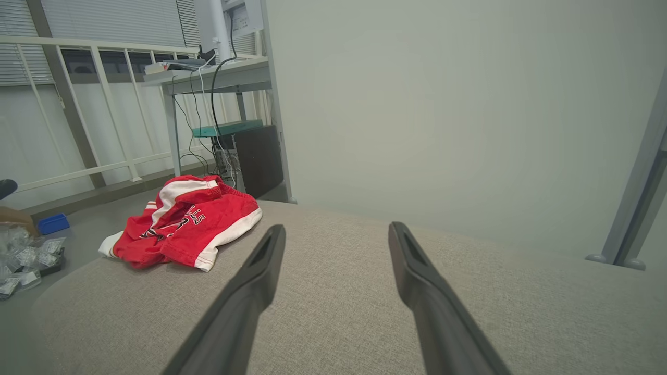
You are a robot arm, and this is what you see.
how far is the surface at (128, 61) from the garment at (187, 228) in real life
About 272.8 cm apart.

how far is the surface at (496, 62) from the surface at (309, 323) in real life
About 65.8 cm apart.

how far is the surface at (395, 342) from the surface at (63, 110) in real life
About 285.6 cm apart.

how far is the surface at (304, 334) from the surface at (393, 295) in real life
About 11.4 cm apart.

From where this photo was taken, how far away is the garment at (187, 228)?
The depth is 41.2 cm.

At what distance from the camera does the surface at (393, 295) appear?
It's about 31.0 cm away.

